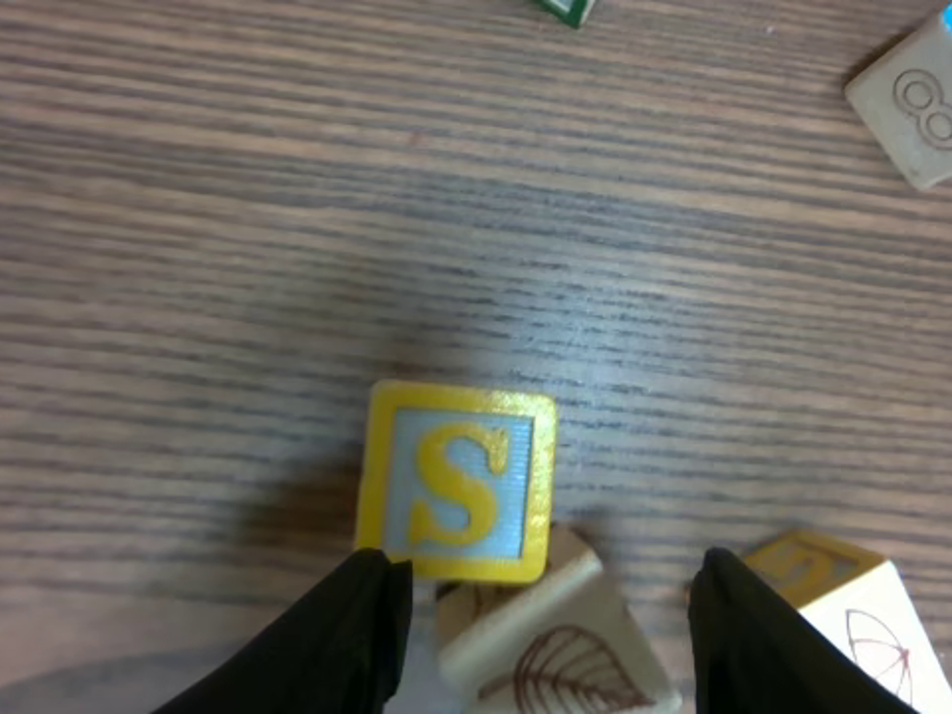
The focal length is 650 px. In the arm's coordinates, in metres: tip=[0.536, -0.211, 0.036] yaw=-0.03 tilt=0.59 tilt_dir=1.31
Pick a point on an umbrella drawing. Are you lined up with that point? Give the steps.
Umbrella drawing: pixel (845, 619)
Where the gripper would land: (517, 580)
Offset right in the image ≈ 0.056 m
Offset up in the image ≈ -0.008 m
Image right, in the arm's axes = (cos(yaw), sin(yaw)) = (cos(-0.03), sin(-0.03)) = (1.000, -0.030)
Image up, in the arm's axes = (-sin(yaw), cos(yaw)) = (0.030, 1.000)
Move = offset right · image right + offset up · image up = 0.056 · (1.000, -0.030) + (-0.008) · (0.030, 1.000) = (0.056, -0.010) m
New position = tip + move = (0.536, -0.211) + (0.056, -0.010) = (0.592, -0.221) m
Distance to move = √(0.056² + (-0.010)²) = 0.057 m
Lined up (within 0.02 m)? 0.057 ≥ 0.02, so no
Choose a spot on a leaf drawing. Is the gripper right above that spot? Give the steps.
Leaf drawing: pixel (548, 653)
Where the gripper would land: (517, 580)
Offset right in the image ≈ 0.005 m
Offset up in the image ≈ -0.011 m
Image right, in the arm's axes = (cos(yaw), sin(yaw)) = (cos(-0.03), sin(-0.03)) = (1.000, -0.030)
Image up, in the arm's axes = (-sin(yaw), cos(yaw)) = (0.030, 1.000)
Move = offset right · image right + offset up · image up = 0.005 · (1.000, -0.030) + (-0.011) · (0.030, 1.000) = (0.005, -0.011) m
New position = tip + move = (0.536, -0.211) + (0.005, -0.011) = (0.541, -0.222) m
Distance to move = √(0.005² + (-0.011)²) = 0.012 m
Lined up (within 0.02 m)? 0.012 < 0.02, so yes
